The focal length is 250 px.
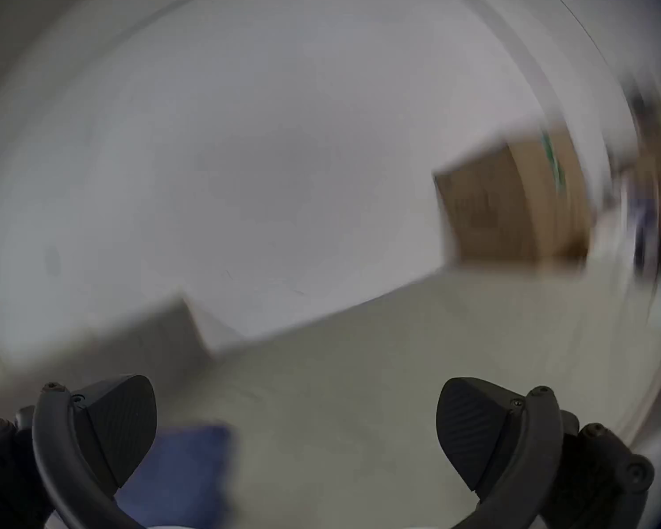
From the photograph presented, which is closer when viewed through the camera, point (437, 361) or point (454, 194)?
point (437, 361)

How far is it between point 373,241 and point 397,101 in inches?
32.98

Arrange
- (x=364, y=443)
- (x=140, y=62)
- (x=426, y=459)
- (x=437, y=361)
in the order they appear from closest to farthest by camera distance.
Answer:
(x=426, y=459), (x=364, y=443), (x=437, y=361), (x=140, y=62)

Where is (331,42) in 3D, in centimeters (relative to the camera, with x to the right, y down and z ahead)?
(5.7, -135.7, 115.0)

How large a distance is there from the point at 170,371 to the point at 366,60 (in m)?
1.925

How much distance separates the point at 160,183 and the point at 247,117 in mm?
616

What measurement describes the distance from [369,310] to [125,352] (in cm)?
97.4

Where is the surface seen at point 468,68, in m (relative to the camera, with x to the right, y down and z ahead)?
(1.012, -1.325, 1.231)

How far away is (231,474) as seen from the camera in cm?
34.9

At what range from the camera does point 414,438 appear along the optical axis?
37.8cm

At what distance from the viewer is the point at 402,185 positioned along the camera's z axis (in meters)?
1.295

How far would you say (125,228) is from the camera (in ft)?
3.698

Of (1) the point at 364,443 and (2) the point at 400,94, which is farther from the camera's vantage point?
(2) the point at 400,94

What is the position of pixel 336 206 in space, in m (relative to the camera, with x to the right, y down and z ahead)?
(0.035, -0.294, 1.267)

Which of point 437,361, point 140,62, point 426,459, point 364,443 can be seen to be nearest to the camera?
point 426,459

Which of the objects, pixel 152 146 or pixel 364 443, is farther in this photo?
pixel 152 146

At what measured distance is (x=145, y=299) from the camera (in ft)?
3.890

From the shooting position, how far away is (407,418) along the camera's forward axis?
433 millimetres

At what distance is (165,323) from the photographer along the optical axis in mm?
910

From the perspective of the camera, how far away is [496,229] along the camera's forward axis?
96.3 cm

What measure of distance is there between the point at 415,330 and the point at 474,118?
139.8cm

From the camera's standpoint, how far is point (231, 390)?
689 millimetres

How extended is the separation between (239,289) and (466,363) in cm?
108.8
